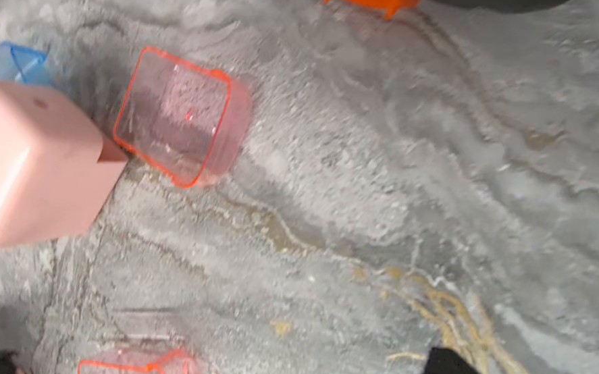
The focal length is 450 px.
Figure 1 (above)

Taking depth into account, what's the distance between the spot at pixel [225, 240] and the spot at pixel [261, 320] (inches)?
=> Roughly 1.6 inches
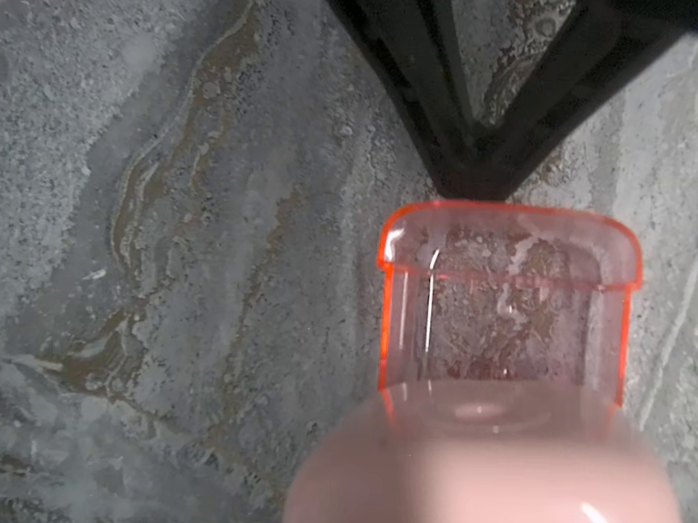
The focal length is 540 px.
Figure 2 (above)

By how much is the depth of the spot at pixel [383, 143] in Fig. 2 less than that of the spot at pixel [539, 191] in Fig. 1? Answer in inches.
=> 2.0 inches
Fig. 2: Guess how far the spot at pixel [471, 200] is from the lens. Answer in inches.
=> Roughly 5.4 inches
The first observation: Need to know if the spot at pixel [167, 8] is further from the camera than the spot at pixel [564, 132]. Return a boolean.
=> True
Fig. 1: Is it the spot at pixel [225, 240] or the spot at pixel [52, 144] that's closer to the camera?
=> The spot at pixel [52, 144]
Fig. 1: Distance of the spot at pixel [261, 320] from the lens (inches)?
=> Roughly 9.4 inches
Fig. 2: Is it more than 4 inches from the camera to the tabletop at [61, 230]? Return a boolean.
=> True
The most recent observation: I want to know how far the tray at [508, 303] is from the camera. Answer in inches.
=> Roughly 5.3 inches
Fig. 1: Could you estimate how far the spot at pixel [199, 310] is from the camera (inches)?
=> Roughly 9.8 inches
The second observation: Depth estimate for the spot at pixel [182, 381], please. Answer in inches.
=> Roughly 6.9 inches
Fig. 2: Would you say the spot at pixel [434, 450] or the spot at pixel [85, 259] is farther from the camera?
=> The spot at pixel [85, 259]
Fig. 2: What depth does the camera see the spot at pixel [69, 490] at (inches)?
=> Roughly 7.4 inches
